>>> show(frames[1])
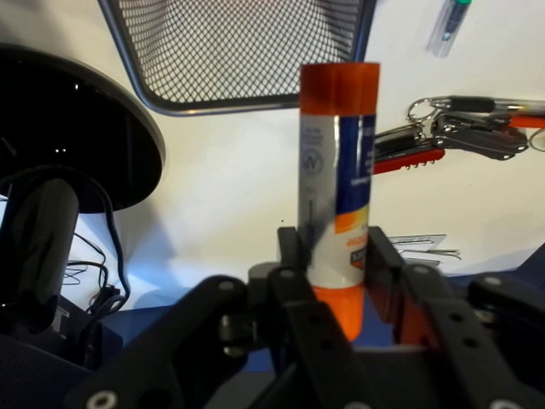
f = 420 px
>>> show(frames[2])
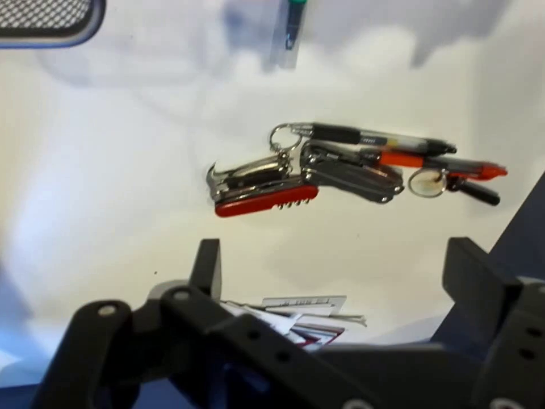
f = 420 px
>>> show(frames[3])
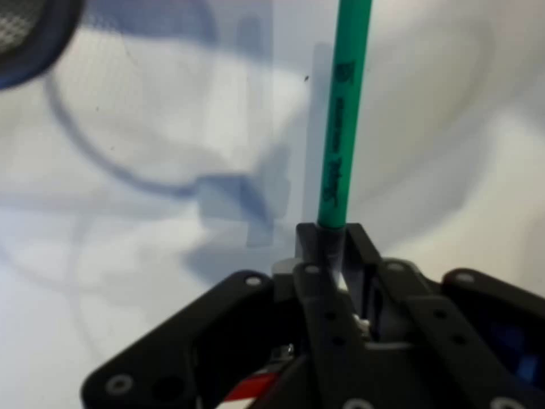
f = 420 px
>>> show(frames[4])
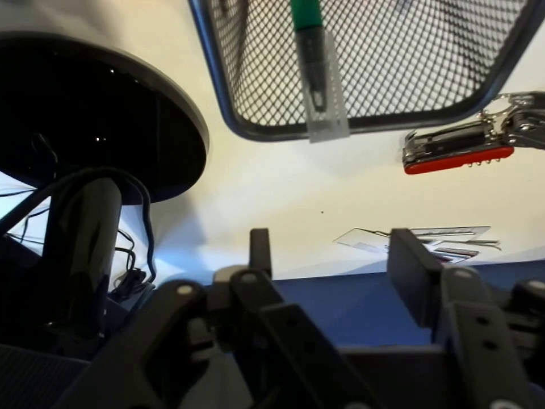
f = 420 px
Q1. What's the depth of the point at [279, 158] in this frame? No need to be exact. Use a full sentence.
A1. The point at [279, 158] is at a depth of 0.38 m.

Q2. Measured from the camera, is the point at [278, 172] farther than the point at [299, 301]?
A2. nope

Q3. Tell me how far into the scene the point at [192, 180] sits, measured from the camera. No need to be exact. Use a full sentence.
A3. Looking through the camera, the point at [192, 180] is about 0.37 m away.

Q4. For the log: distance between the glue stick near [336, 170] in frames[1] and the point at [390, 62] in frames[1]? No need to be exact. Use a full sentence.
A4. A straight line from the glue stick near [336, 170] in frames[1] to the point at [390, 62] in frames[1] would be 0.21 m long.

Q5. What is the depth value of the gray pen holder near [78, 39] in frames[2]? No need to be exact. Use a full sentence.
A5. Relative to the camera, the gray pen holder near [78, 39] in frames[2] sits at a depth of 0.14 m.

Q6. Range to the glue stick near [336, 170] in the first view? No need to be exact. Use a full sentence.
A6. From the lens, the glue stick near [336, 170] in the first view is about 0.14 m away.

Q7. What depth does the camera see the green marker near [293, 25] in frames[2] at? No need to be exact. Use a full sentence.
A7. The green marker near [293, 25] in frames[2] is at a depth of 0.25 m.

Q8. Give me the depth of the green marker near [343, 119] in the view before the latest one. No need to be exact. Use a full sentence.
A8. Looking through the camera, the green marker near [343, 119] in the view before the latest one is about 0.14 m away.

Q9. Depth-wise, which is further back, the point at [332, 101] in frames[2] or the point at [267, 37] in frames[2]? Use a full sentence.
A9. Checking the point at [332, 101] in frames[2] against the point at [267, 37] in frames[2], the farther from the camera turns out to be the point at [332, 101] in frames[2].

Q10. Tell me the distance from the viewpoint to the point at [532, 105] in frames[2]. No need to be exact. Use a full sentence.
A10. The picture puts the point at [532, 105] in frames[2] at a depth of 0.33 m.

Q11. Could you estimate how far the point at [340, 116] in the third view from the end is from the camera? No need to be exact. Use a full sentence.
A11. The point at [340, 116] in the third view from the end lies at roughly 0.31 m from the camera.

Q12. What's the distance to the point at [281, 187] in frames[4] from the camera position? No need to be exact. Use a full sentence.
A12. The point at [281, 187] in frames[4] appears at a camera distance of 0.43 m.

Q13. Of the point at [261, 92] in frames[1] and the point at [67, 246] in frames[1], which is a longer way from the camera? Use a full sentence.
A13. As for the point at [261, 92] in frames[1] and the point at [67, 246] in frames[1], the farther away is the point at [67, 246] in frames[1].

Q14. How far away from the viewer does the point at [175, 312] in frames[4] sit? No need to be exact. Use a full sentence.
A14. Measured from the camera, the point at [175, 312] in frames[4] is 0.10 m away.

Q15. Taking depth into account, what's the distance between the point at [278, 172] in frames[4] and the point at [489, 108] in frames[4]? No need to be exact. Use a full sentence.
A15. The real-world distance between the point at [278, 172] in frames[4] and the point at [489, 108] in frames[4] is approximately 0.18 m.

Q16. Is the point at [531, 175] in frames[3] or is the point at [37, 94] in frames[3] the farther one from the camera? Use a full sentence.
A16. Comparing the point at [531, 175] in frames[3] with the point at [37, 94] in frames[3], the object at greater depth is the point at [531, 175] in frames[3].

